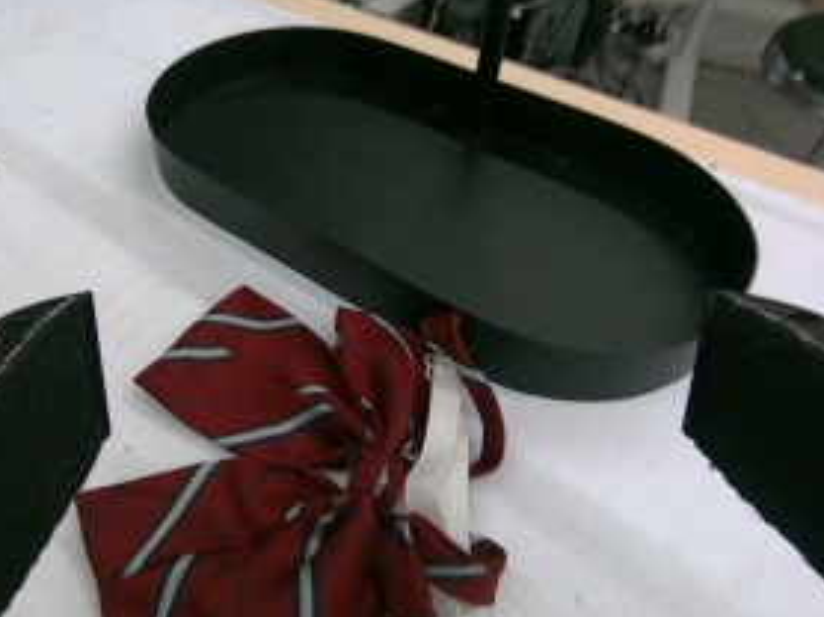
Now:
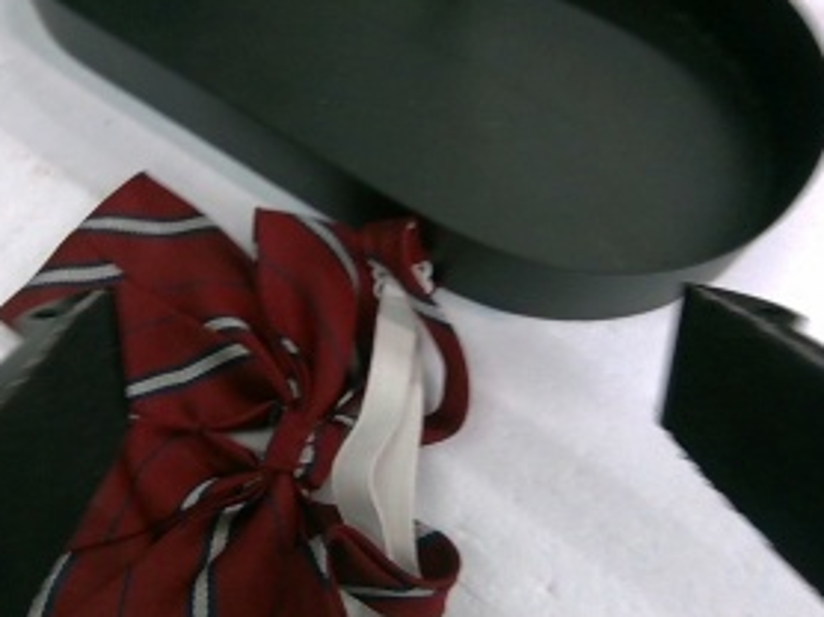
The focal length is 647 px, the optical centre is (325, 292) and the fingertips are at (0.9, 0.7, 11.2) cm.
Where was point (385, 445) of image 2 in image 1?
[444, 469]
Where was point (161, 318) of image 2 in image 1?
[262, 387]
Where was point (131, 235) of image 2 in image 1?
[238, 328]
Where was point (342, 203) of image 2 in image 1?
[395, 312]
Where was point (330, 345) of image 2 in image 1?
[396, 404]
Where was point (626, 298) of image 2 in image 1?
[618, 379]
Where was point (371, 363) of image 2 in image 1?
[428, 418]
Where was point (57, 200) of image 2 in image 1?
[177, 303]
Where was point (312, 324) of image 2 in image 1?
[382, 389]
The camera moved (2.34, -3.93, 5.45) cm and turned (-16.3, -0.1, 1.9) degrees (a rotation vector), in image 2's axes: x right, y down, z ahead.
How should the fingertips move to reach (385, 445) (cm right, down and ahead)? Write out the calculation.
In image 1: (444, 469)
Lens distortion: small
Without the rotation = (444, 469) rotated by (16.3, 0.1, -1.9) degrees = (444, 277)
Shift in y = 277 - 445 = -168 px
Pixels from centre = 277 - 292 = -15 px
Depth = (focal length * move down - pixels from centre * move ahead) / shift = (647 * (-3.93) - (-15) * 5.45) / (-168) = (-2542.71 - (-81.75)) / (-168) = -2460.96 / (-168) = 14.6 cm
Right of the camera = (x - centre x) * depth / focal length = (385 - 325) * 14.6 / 647 = 1.4 cm
Down from the camera = (y - centre y) * depth / focal length = (445 - 292) * 14.6 / 647 = 3.5 cm
From the fingertips = (right, down, depth) - fingertips = (1.4, 3.5, 14.6) - (0.9, 0.7, 11.2) = (0.5, 2.8, 3.4) cm
Would closing now pinch that exact spot? no
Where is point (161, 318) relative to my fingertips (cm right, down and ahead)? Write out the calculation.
In image 1: (262, 387)
Lens distortion: small
Without the rotation = (262, 387) rotated by (16.3, 0.1, -1.9) degrees = (263, 204)
Shift in y = 204 - 318 = -114 px
Pixels from centre = 204 - 292 = -88 px
Depth = (focal length * move down - pixels from centre * move ahead) / shift = (647 * (-3.93) - (-88) * 5.45) / (-114) = (-2542.71 - (-479.6)) / (-114) = -2063.11 / (-114) = 18.1 cm
Right of the camera = (x - centre x) * depth / focal length = (161 - 325) * 18.1 / 647 = -4.6 cm
Down from the camera = (y - centre y) * depth / focal length = (318 - 292) * 18.1 / 647 = 0.7 cm
From the fingertips = (right, down, depth) - fingertips = (-4.6, 0.7, 18.1) - (0.9, 0.7, 11.2) = (-5.5, 0.0, 6.9) cm
Would closing now pinch that exact spot? no
